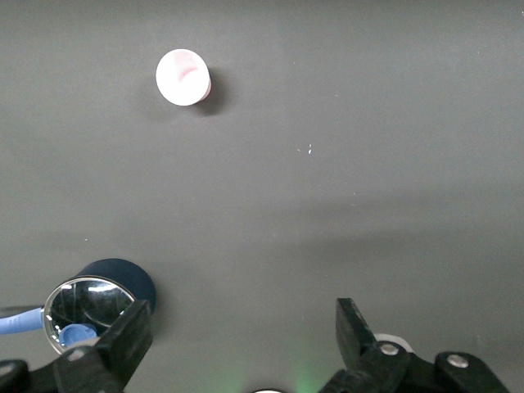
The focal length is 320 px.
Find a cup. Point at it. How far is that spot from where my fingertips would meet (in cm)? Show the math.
Where the fingertips would meet: pixel (244, 320), depth: about 16.4 cm
Cup: pixel (182, 73), depth: about 51.2 cm
Ahead = object depth - fingertip depth = 51.2 - 16.4 = 34.8 cm
Right of the fingertips: about -12.2 cm
Down from the fingertips: about -26.8 cm
Distance = sqrt(ahead^2 + right^2 + down^2) = sqrt(34.8^2 + (-12.2)^2 + (-26.8)^2) = 45.6 cm
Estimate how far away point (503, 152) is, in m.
0.557
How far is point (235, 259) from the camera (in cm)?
60.2
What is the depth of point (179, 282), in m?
0.614
